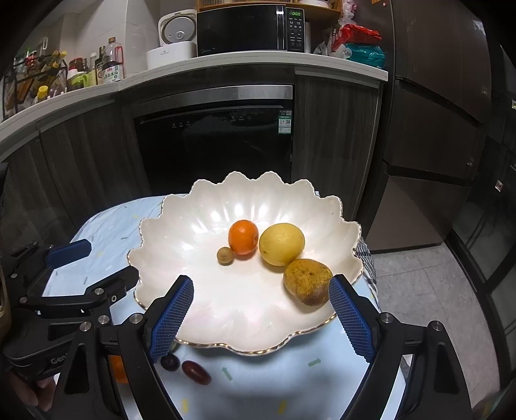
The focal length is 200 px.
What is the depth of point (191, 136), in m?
0.640
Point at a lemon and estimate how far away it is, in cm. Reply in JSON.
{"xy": [281, 244], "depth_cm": 23.2}
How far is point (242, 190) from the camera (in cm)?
34.0
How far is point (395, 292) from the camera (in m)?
0.715
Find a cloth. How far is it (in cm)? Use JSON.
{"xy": [274, 378], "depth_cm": 15.4}
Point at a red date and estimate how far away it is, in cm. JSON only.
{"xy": [196, 372], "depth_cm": 14.8}
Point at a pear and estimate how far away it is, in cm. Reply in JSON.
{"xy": [307, 281], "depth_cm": 19.2}
